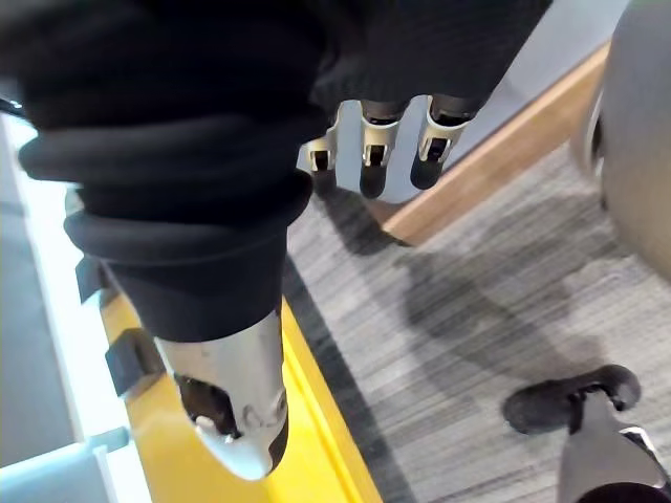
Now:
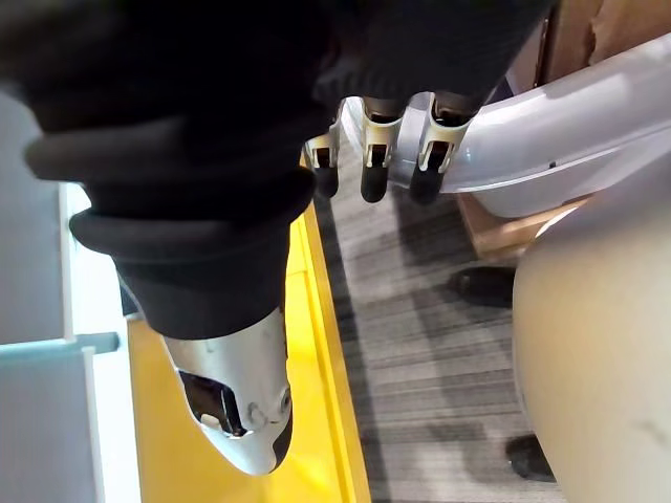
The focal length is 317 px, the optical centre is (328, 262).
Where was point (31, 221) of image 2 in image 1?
[24, 340]
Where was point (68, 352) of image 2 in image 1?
[83, 455]
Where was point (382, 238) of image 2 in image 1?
[336, 258]
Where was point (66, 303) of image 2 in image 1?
[70, 408]
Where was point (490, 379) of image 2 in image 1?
[464, 353]
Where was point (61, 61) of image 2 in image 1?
on the gripper
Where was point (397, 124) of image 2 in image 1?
on the gripper
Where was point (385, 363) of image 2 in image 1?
[372, 370]
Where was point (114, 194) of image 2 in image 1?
on the gripper
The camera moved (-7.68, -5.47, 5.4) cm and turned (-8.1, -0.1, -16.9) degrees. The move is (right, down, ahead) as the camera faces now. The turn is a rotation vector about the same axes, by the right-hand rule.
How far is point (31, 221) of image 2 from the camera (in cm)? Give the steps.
Same point in image 1: (24, 340)
Lens distortion: small
Without the rotation = (24, 340) rotated by (8.1, 0.1, 16.9) degrees = (23, 204)
Disparity in y = 204 − 221 = -17 px
Pixels from centre = 204 − 262 = -58 px
Depth = (focal length × move down − pixels from centre × move ahead) / disparity = (317 × (-5.47) − (-58) × 5.4) / (-17) = (-1733.99 − (-313.2)) / (-17) = -1420.79 / (-17) = 83.6 cm
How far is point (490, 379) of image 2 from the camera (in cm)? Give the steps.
Same point in image 1: (464, 353)
Lens distortion: small
Without the rotation = (464, 353) rotated by (8.1, 0.1, 16.9) degrees = (435, 341)
Disparity in x = 435 − 490 = -55 px
Pixels from centre = 435 − 328 = 107 px
Depth = (focal length × move right − pixels from centre × move ahead) / disparity = (317 × (-7.68) − 107 × 5.4) / (-55) = (-2434.56 − 577.8) / (-55) = -3012.36 / (-55) = 54.8 cm
